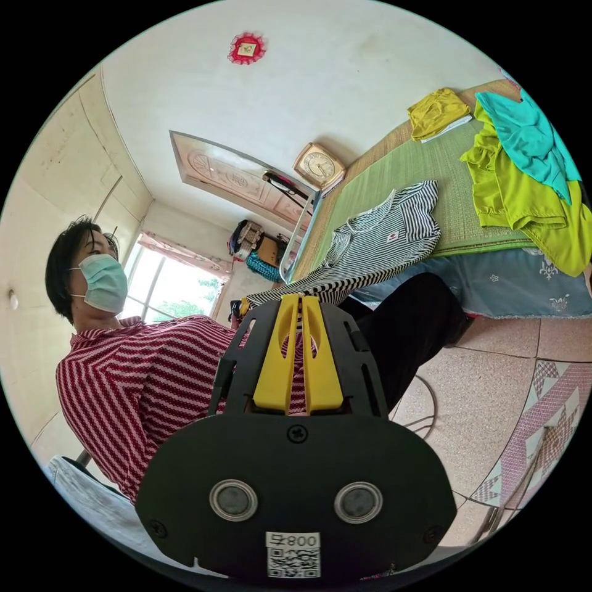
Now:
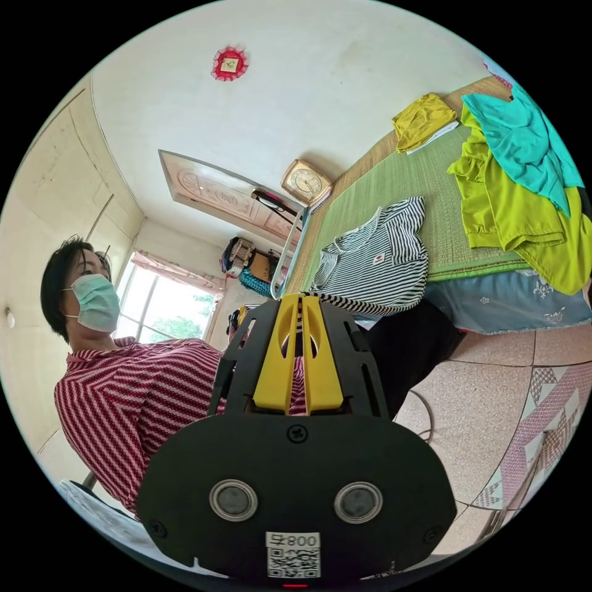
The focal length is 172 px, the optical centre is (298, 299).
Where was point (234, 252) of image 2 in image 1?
[242, 235]
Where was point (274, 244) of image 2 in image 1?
[283, 228]
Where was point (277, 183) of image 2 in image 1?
[290, 166]
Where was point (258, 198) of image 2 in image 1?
[270, 180]
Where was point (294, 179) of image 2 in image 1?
[307, 162]
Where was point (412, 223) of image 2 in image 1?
[426, 204]
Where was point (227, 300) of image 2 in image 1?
[234, 283]
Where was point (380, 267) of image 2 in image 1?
[394, 244]
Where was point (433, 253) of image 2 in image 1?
[446, 231]
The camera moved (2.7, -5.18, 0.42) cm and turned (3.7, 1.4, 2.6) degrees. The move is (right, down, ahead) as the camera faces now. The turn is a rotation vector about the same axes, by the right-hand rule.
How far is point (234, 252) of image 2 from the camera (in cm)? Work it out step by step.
Same point in image 1: (242, 235)
Lens distortion: small
Without the rotation = (242, 235) rotated by (-3.7, -1.4, -2.6) degrees = (236, 250)
Shift in x = 236 - 234 = 2 px, too small to triangulate
Depth by eye ~ 219.3 cm
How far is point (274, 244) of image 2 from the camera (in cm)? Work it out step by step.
Same point in image 1: (283, 228)
Lens distortion: small
Without the rotation = (283, 228) rotated by (-3.7, -1.4, -2.6) degrees = (276, 241)
Shift in y = 241 - 244 = -3 px, too small to triangulate
Depth by eye ~ 229.4 cm
